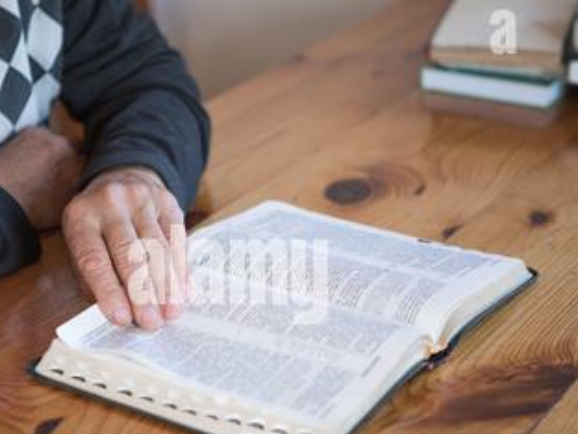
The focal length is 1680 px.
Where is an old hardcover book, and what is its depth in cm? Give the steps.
Position in the image: (288, 332)
Edge pixels: (39, 377), (532, 273)
Apparent size = sqrt((532 - 39)^2 + (377 - 273)^2) = 504 px
Actual size ≈ 33.0 cm
Depth = focal length * actual size / apparent size = 1680 * 33.0 / 504 = 110.0 cm
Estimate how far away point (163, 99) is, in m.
1.419
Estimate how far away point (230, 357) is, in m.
1.076
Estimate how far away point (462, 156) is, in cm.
141.8
